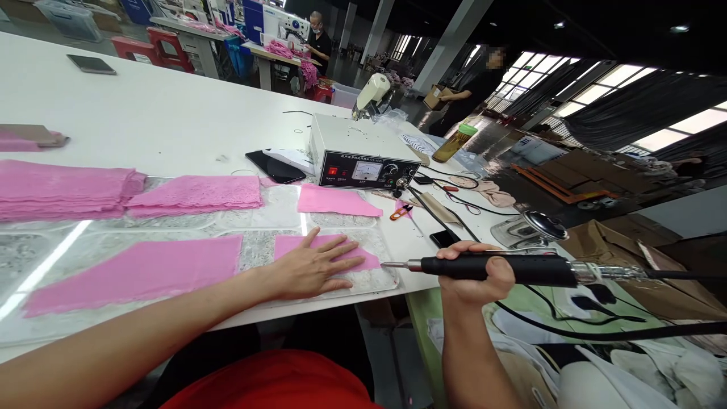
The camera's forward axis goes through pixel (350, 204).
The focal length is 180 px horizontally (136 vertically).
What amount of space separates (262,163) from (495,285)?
545 millimetres

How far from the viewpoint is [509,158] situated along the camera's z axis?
6.371 meters

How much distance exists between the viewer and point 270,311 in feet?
0.774

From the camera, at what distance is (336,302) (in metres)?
0.268

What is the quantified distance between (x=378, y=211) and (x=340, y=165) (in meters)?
0.164

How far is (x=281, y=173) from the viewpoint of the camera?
18.75 inches

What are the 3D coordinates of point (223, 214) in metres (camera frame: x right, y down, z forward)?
(-0.218, 0.023, 0.307)

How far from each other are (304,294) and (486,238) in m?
0.510

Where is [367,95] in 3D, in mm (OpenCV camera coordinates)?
(68, -584, 716)

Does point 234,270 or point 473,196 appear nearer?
point 234,270

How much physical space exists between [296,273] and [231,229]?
0.506 ft

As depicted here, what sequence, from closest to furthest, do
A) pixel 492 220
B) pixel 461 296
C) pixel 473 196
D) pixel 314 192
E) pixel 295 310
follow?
1. pixel 461 296
2. pixel 295 310
3. pixel 314 192
4. pixel 492 220
5. pixel 473 196

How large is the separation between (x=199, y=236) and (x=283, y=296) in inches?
6.86

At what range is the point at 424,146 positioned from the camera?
95.6 cm

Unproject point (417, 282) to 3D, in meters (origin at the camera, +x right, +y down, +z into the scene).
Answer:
(0.124, 0.190, 0.331)

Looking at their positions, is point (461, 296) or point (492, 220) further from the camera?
point (492, 220)

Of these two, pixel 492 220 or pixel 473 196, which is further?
pixel 473 196

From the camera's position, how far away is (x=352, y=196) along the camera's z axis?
0.438 meters

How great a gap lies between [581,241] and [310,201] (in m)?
1.247

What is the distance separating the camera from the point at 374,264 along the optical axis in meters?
0.319

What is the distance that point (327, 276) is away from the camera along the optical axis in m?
0.250

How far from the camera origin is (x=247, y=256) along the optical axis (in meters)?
0.267

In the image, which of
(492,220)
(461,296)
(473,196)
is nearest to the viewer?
(461,296)
